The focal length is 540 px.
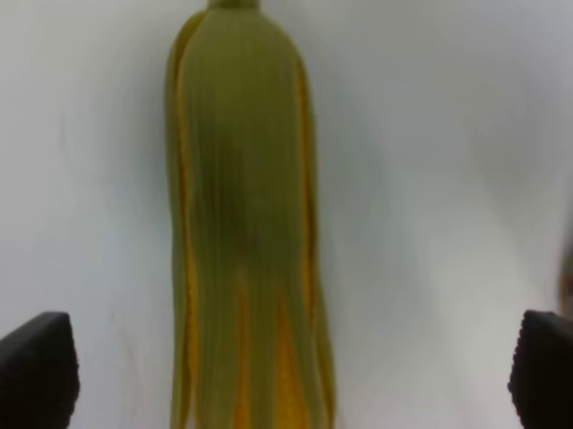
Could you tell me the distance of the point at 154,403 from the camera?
192mm

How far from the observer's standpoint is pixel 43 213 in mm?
193

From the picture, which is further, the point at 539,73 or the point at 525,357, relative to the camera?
the point at 539,73

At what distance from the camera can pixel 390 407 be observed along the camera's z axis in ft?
0.638

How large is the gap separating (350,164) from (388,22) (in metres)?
0.052

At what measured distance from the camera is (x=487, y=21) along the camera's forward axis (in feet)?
0.648

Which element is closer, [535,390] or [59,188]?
[535,390]

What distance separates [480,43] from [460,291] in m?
0.089

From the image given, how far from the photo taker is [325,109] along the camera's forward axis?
0.196 meters

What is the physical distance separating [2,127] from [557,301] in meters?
0.205

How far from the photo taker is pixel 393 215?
19.6 centimetres

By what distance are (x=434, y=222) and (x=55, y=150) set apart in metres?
0.136

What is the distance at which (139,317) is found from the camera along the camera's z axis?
193mm

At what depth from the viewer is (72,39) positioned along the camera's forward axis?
192 millimetres

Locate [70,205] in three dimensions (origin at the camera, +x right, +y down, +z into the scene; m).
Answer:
(-0.077, -0.004, 0.193)

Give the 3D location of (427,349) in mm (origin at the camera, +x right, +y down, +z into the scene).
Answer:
(49, 48, 195)

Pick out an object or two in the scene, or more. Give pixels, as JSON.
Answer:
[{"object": "corn cob", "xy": [243, 224]}]

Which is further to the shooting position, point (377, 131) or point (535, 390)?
point (377, 131)
